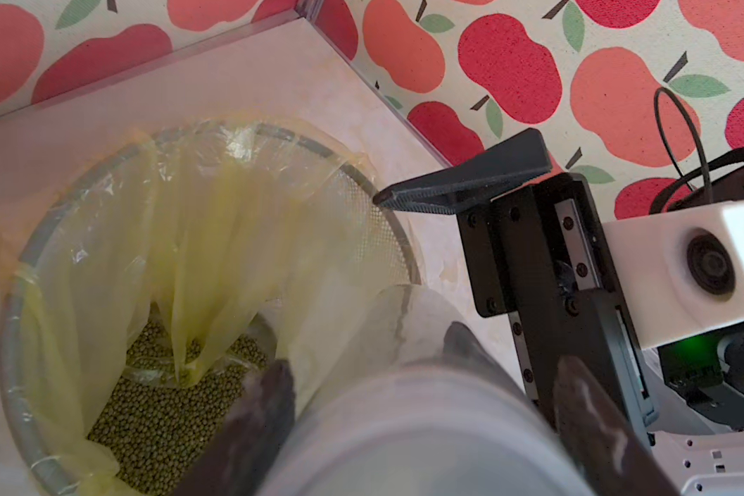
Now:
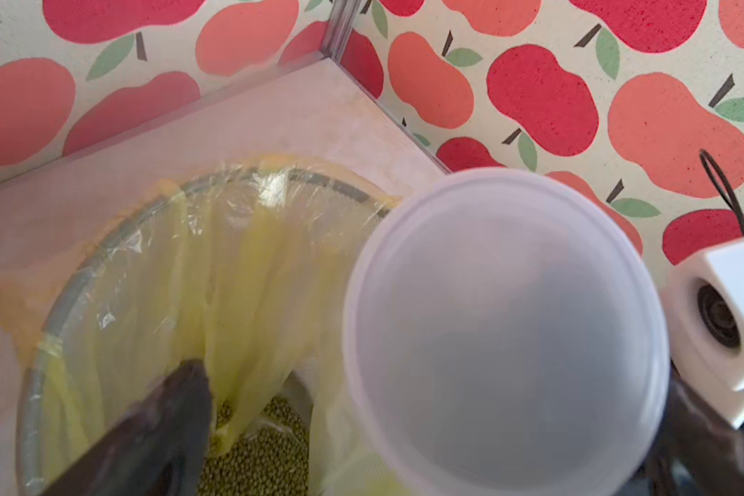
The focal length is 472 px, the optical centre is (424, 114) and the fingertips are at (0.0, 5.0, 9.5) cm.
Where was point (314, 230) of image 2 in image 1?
[279, 181]
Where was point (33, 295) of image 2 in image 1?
[9, 230]
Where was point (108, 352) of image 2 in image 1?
[81, 285]
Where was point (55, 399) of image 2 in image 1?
[33, 322]
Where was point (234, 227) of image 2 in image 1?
[202, 175]
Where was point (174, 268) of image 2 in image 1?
[145, 211]
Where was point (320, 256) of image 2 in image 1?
[285, 206]
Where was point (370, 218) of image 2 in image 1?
[333, 172]
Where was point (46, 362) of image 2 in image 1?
[24, 288]
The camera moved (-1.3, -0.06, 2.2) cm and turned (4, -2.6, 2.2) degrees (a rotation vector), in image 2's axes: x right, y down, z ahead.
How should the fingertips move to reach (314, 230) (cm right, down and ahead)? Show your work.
Match in image 1: (279, 181)
Lens distortion: small, but non-square pixels can throw off triangulation
Depth ≈ 32.7 cm
Right of the camera ≈ -7.6 cm
Down from the camera ≈ 7.5 cm
From the fingertips = (right, down, depth) - fingertips = (-7.6, 7.5, 32.7) - (0.0, 5.0, 9.5) = (-7.6, 2.5, 23.2) cm
Between the fingers? no
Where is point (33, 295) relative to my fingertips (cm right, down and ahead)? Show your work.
Match in image 1: (9, 230)
Lens distortion: small, but non-square pixels can throw off triangulation
Depth ≈ 23.1 cm
Right of the camera ≈ -19.1 cm
Down from the camera ≈ 8.3 cm
From the fingertips = (right, down, depth) - fingertips = (-19.1, 8.3, 23.1) - (0.0, 5.0, 9.5) = (-19.1, 3.3, 13.6) cm
Between the fingers? no
